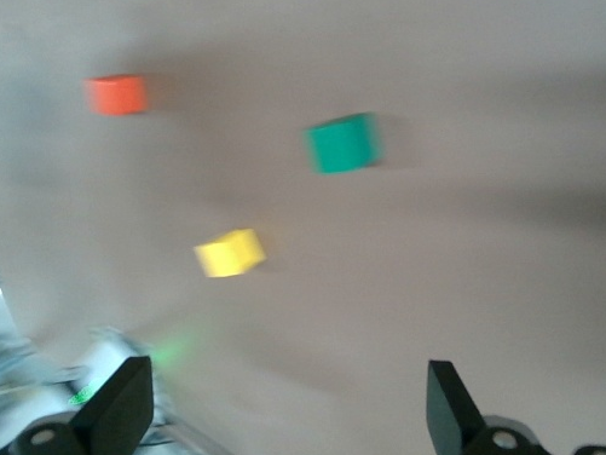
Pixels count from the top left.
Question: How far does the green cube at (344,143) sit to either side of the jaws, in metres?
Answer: Right 0.032 metres

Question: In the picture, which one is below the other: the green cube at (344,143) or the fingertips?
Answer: The fingertips

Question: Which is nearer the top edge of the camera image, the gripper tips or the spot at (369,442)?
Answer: The gripper tips

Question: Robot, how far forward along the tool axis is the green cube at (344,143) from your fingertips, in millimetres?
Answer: 305 millimetres

